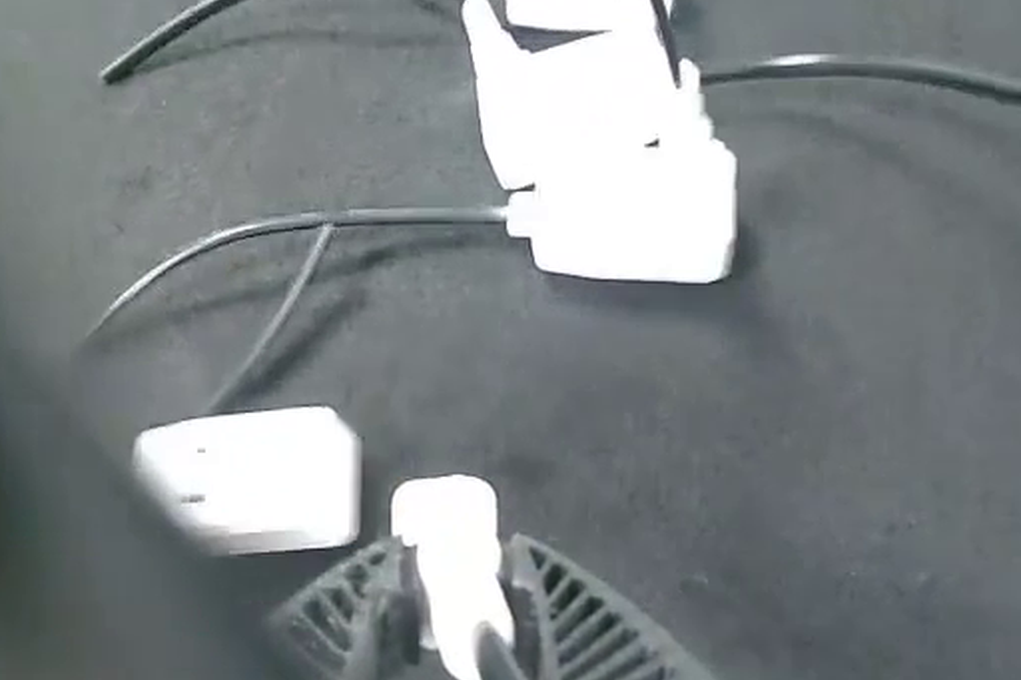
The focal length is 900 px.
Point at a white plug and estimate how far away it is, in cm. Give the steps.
Pixel: (266, 481)
Endpoints: (150, 489), (359, 474)
Size in pixels = √((359 - 150)² + (489 - 474)²) = 210 px
Actual size ≈ 4.8 cm
Depth = focal length × actual size / size in pixels = 900 × 4.8 / 210 = 20.6 cm
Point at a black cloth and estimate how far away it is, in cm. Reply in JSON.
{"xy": [860, 461], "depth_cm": 20.2}
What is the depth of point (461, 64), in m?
0.250
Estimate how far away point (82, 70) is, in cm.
26.6
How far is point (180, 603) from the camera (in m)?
0.201
